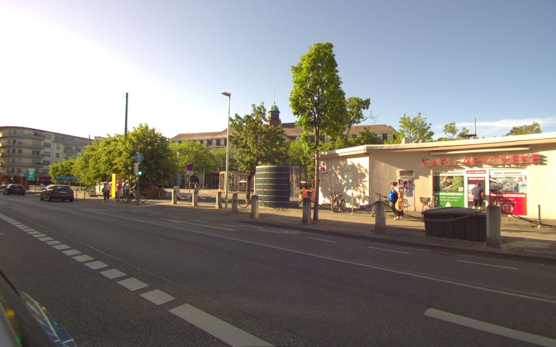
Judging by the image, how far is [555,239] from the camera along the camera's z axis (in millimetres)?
8262

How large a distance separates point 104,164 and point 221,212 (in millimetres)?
21630

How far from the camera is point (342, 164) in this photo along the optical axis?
20856 millimetres

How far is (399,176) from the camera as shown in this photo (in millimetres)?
17947

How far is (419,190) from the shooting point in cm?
1740

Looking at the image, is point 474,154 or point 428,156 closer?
point 474,154

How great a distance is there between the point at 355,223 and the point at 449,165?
841 centimetres

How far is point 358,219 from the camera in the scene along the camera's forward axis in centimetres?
1345

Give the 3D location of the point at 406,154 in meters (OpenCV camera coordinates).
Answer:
(8.18, -1.10, 17.83)

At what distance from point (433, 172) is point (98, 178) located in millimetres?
36512

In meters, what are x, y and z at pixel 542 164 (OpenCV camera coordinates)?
(12.98, -0.36, 13.94)

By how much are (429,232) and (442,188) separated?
330 inches

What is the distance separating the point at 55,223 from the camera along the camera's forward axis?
10.7 m

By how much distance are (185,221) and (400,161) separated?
1316 centimetres

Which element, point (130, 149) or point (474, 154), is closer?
point (474, 154)

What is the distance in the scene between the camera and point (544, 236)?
29.2ft

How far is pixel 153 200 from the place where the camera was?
29.1 metres

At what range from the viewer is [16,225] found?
10.0 m

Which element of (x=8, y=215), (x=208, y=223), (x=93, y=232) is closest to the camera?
(x=93, y=232)

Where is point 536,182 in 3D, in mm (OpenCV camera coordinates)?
(12806, 463, 14065)

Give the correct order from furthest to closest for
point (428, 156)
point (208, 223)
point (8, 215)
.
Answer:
1. point (428, 156)
2. point (8, 215)
3. point (208, 223)

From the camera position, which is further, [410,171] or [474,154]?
[410,171]

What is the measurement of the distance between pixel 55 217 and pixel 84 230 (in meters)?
5.28
